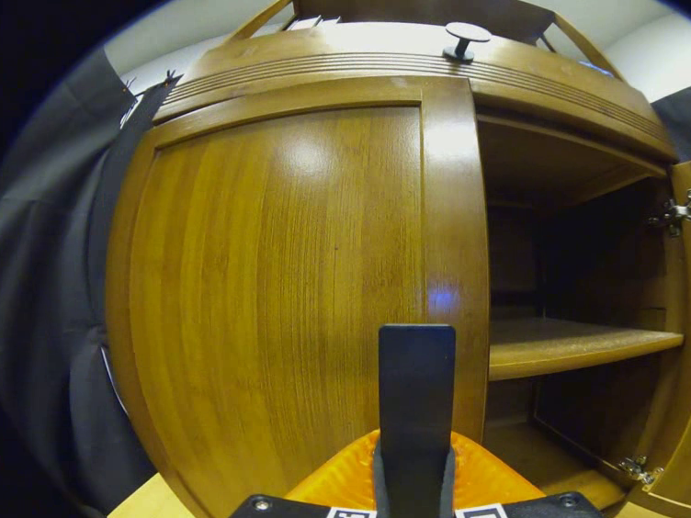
Input: Along the viewing direction, how far away is the spot at pixel (x=406, y=144)?
Output: 0.162 meters
Input: What is the depth value of the spot at pixel (x=315, y=265)?
Output: 0.164 meters
Input: the spot at pixel (x=461, y=212) or the spot at pixel (x=628, y=315) nearer to camera
Output: the spot at pixel (x=461, y=212)
Input: How far off is the spot at pixel (x=461, y=212) from the spot at pixel (x=360, y=83)?
Output: 0.126 meters
Input: What's the depth to the spot at pixel (x=390, y=208)?
Output: 0.159 meters
Input: How far into the scene is the spot at pixel (x=354, y=420), counting from the camera?
Output: 0.146 meters
Input: From this vantage point, how far off is the spot at pixel (x=360, y=83)?
Output: 0.170 meters
